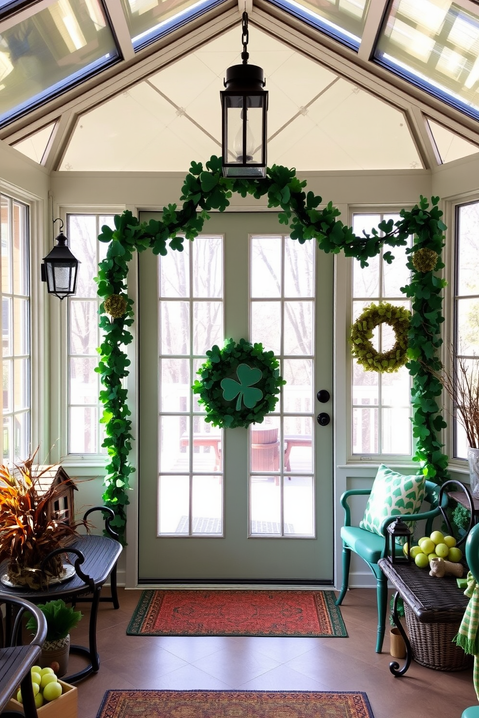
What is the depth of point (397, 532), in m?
3.217
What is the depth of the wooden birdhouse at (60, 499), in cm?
345.1
